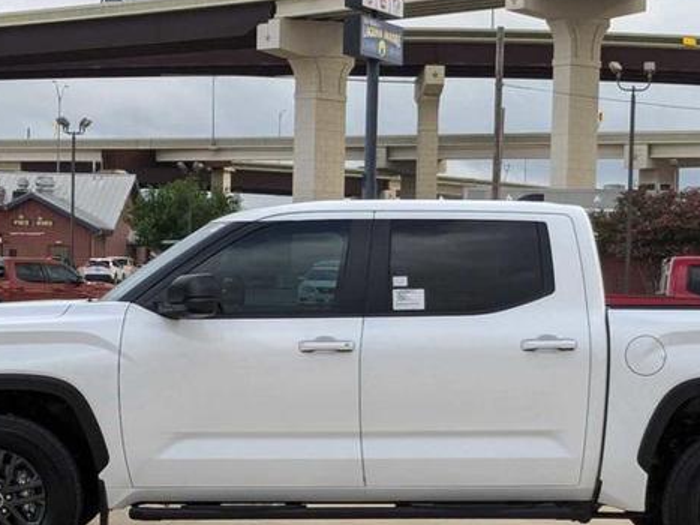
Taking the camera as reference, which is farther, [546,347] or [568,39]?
[568,39]

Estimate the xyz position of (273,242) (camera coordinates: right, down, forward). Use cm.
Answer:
(-42, -11, 909)

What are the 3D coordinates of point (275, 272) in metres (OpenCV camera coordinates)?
(-0.41, 0.05, 9.03)

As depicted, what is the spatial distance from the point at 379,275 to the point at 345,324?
13.8 inches

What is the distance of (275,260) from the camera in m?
9.05

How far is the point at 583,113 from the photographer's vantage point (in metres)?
71.1

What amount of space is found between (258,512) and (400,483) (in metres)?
0.79

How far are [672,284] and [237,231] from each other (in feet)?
38.6

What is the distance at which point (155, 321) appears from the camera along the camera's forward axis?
893 cm

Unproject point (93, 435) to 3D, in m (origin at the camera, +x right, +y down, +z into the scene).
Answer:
(-1.38, 0.93, 8.82)

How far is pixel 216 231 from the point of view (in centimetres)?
909

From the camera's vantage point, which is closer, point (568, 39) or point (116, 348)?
point (116, 348)

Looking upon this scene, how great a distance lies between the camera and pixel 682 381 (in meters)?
8.78

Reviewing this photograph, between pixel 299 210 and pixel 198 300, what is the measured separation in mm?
835

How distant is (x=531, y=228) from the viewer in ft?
30.1

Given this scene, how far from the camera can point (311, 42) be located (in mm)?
80293

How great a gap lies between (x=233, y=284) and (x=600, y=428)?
214cm

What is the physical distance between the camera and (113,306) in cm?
905

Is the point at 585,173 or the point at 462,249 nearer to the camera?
the point at 462,249

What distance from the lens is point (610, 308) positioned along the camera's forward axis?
29.6 ft

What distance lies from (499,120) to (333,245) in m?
51.6
